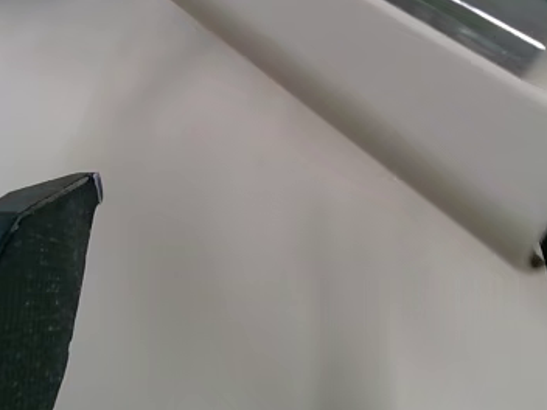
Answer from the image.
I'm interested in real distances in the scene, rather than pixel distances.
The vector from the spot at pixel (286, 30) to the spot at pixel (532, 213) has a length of 2.0in.
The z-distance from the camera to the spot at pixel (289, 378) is 6.8in.
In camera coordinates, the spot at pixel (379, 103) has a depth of 3.7in.
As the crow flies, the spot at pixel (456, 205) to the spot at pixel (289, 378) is 3.9in.
